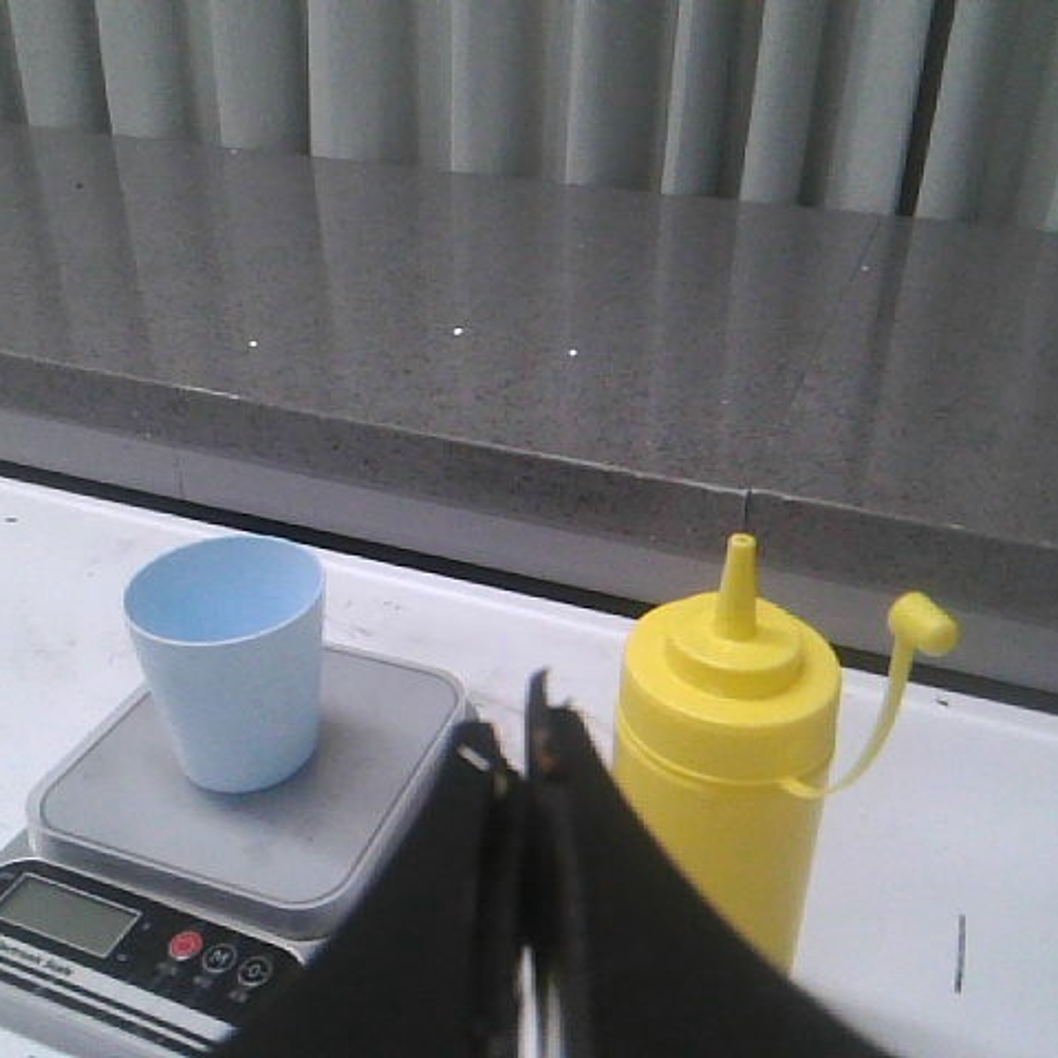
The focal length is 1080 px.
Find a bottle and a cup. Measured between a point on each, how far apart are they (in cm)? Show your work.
Bottle: at (730, 684), depth: about 29.0 cm
Cup: at (225, 611), depth: about 43.4 cm
Gap across the image: about 17.1 cm
Depth gap = 43.4 - 29.0 = 14.4 cm
Distance = sqrt(gap across the image^2 + depth gap^2) = sqrt(17.1^2 + 14.4^2) = 22.4 cm
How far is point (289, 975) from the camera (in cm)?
37.7
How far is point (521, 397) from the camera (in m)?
0.642
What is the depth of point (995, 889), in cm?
44.2
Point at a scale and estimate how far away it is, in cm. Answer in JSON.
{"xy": [157, 902], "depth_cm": 40.1}
